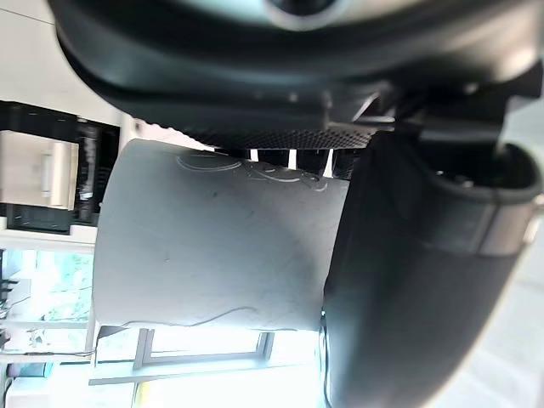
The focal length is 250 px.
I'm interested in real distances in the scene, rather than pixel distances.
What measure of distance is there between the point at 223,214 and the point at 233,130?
2.7cm

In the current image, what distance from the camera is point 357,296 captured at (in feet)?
0.20

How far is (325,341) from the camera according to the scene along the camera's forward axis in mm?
76

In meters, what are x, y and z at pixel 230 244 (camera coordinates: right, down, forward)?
(-0.017, 0.009, 0.081)

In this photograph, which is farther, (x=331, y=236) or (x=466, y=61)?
(x=331, y=236)

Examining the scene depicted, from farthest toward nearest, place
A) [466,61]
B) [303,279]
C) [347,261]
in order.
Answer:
[303,279], [347,261], [466,61]

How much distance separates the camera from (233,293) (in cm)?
8.2

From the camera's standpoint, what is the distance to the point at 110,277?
79 millimetres

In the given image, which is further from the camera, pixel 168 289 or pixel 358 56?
pixel 168 289

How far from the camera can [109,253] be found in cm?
7.8

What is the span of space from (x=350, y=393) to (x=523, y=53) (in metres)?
0.08

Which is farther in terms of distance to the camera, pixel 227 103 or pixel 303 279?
pixel 303 279

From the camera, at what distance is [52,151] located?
3.251 feet

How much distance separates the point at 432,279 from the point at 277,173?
0.06 meters

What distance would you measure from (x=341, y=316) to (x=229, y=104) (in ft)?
0.19

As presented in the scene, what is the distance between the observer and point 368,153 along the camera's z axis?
0.05 meters

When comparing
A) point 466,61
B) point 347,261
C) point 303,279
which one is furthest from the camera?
point 303,279

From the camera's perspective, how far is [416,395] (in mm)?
63

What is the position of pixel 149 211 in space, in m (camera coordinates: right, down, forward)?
(-0.043, -0.002, 0.080)

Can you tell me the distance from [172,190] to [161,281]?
0.095 ft

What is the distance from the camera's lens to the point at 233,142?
0.270 ft

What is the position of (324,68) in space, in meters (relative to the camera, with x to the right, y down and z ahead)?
(0.007, -0.026, 0.044)

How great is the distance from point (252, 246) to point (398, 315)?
1.79 inches
